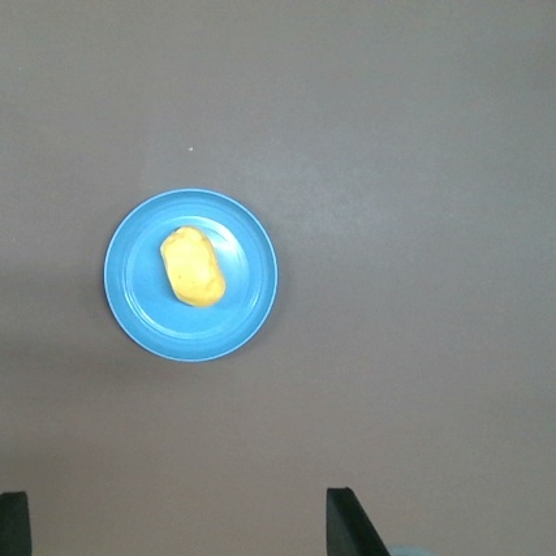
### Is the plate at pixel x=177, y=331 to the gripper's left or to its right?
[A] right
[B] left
B

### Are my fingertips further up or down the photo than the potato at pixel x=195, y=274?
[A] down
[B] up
A

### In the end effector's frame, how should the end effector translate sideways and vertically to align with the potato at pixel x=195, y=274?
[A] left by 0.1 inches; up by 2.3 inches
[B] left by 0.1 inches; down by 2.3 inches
A

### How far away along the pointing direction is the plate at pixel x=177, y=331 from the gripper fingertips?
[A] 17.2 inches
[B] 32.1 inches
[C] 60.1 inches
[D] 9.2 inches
A

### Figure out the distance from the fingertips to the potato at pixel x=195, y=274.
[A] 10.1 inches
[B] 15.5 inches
B

